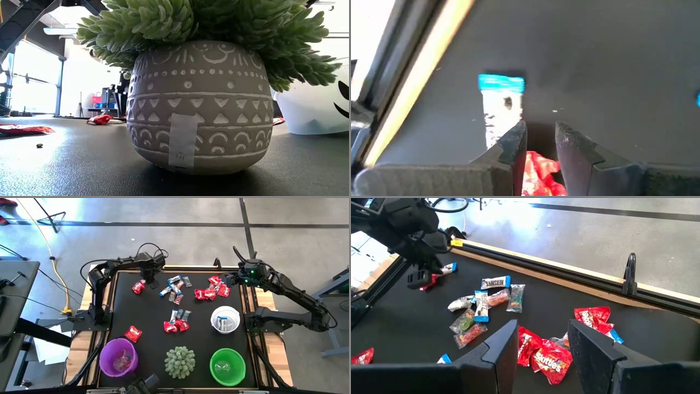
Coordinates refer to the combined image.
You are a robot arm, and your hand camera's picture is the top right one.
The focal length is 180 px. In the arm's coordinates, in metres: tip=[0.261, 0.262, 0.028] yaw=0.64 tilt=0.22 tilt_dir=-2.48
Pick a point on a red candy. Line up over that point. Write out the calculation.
Red candy: pixel (538, 174)
Going straight down, the gripper lands at: (548, 108)
Error right in the picture ≈ -0.003 m
Error up in the picture ≈ -0.048 m
Picture right, in the arm's axes = (cos(yaw), sin(yaw)) = (cos(0.64), sin(0.64)) = (0.802, 0.597)
Picture up, in the arm's axes = (-sin(yaw), cos(yaw)) = (-0.597, 0.802)
Move = error right × picture right + error up × picture up = -0.003 × (0.802, 0.597) + (-0.048) × (-0.597, 0.802) = (0.026, -0.040) m
Target = tip + move = (0.261, 0.262) + (0.026, -0.040) = (0.287, 0.222) m
Length of the move = √(0.026² + (-0.040)²) = 0.048 m
Lined up before the move (within 0.02 m)? 0.048 ≥ 0.02, so no
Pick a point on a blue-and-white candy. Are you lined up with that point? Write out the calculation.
Blue-and-white candy: pixel (502, 103)
Going straight down, the gripper lands at: (548, 108)
Error right in the picture ≈ -0.035 m
Error up in the picture ≈ 0.005 m
Picture right, in the arm's axes = (cos(yaw), sin(yaw)) = (cos(0.64), sin(0.64)) = (0.802, 0.597)
Picture up, in the arm's axes = (-sin(yaw), cos(yaw)) = (-0.597, 0.802)
Move = error right × picture right + error up × picture up = -0.035 × (0.802, 0.597) + 0.005 × (-0.597, 0.802) = (-0.031, -0.017) m
Target = tip + move = (0.261, 0.262) + (-0.031, -0.017) = (0.230, 0.245) m
Length of the move = √((-0.031)² + (-0.017)²) = 0.035 m
Lined up (within 0.02 m)? 0.035 ≥ 0.02, so no
